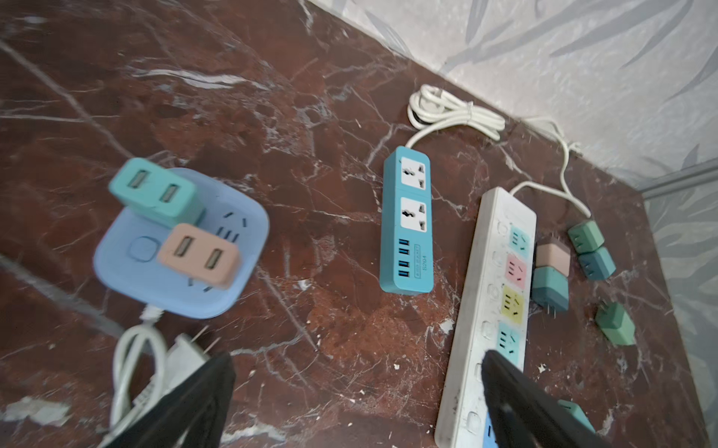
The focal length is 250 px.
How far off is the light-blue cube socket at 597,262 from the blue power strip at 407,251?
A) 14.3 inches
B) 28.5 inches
A)
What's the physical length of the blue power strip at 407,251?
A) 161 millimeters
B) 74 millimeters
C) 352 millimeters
A)
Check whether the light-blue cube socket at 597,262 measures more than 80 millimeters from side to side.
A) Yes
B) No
B)
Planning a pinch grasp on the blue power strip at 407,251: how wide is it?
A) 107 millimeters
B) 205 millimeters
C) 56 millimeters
C)
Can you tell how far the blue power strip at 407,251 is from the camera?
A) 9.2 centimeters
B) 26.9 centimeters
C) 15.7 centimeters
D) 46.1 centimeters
B)
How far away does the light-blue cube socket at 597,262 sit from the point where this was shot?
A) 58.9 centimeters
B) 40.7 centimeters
B)
